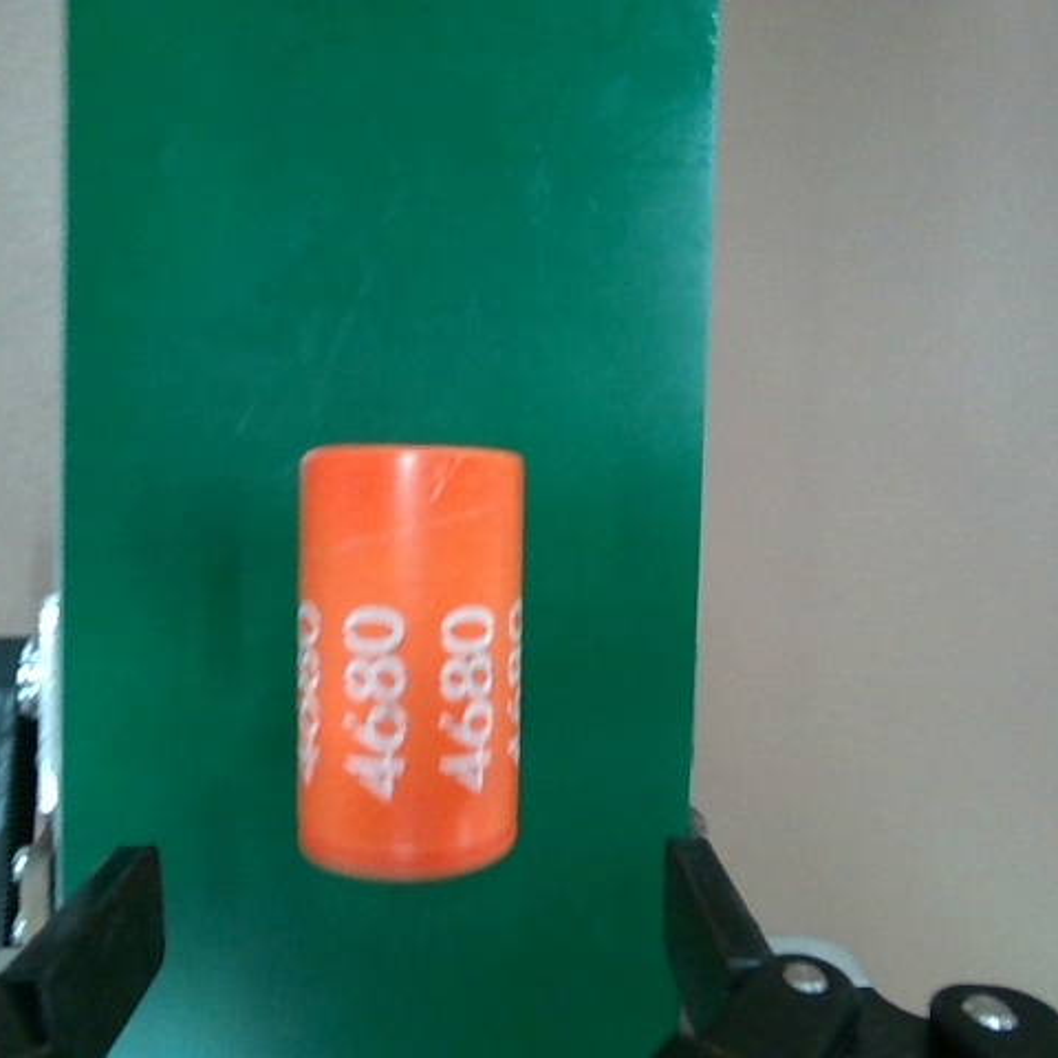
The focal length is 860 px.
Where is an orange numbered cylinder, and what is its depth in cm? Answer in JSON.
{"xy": [408, 527], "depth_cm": 15.2}
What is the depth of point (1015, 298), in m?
0.32
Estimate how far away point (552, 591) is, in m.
0.20
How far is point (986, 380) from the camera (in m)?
0.32
